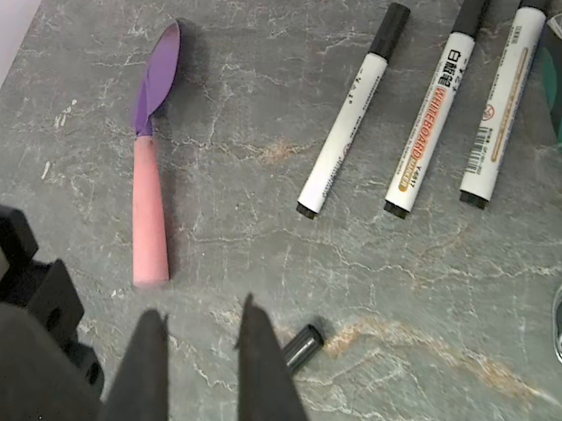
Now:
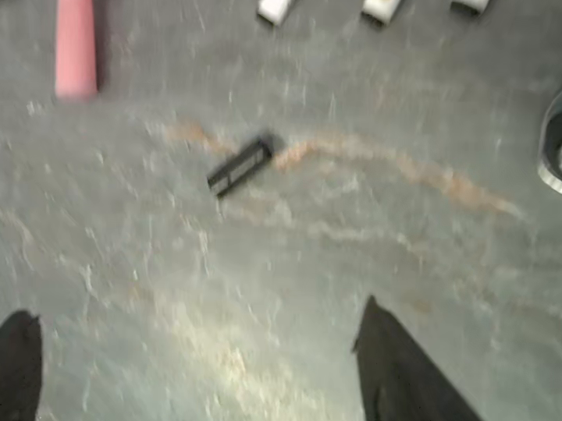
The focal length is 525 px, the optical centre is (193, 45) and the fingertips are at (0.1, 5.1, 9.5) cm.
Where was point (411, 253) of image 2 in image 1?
out of view
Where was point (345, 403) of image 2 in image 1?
out of view
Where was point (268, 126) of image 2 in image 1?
[318, 311]
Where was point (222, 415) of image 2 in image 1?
out of view
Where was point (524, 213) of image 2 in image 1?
[557, 400]
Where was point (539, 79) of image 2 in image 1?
[549, 264]
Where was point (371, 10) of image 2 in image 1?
[394, 201]
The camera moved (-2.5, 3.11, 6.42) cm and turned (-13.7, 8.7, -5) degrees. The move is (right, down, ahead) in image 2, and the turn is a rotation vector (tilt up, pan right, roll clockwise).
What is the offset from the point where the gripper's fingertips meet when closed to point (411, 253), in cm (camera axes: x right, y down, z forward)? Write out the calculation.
Match in image 1: out of view, so can't triangulate
Depth by eye ≈ 22.8 cm
Right of the camera ≈ 9.5 cm
Down from the camera ≈ 8.5 cm
From the fingertips = (right, down, depth) - fingertips = (9.5, 8.5, 22.8) - (0.1, 5.1, 9.5) = (9.4, 3.4, 13.3) cm
Is that point where the fingertips would close? no
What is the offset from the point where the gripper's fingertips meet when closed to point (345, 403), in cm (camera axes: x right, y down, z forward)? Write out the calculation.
Match in image 1: out of view, so can't triangulate
Depth by eye ≈ 22.8 cm
Right of the camera ≈ 6.6 cm
Down from the camera ≈ 14.5 cm
From the fingertips = (right, down, depth) - fingertips = (6.6, 14.5, 22.8) - (0.1, 5.1, 9.5) = (6.5, 9.4, 13.3) cm
Is that point where the fingertips would close? no
